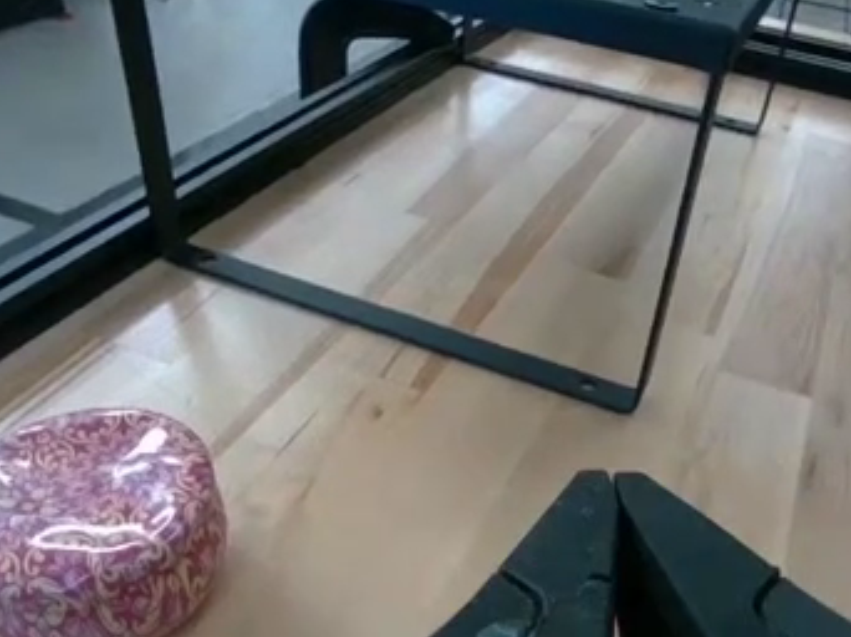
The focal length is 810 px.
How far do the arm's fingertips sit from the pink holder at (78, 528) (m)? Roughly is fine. 0.14
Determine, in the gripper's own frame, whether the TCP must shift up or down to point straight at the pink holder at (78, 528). down
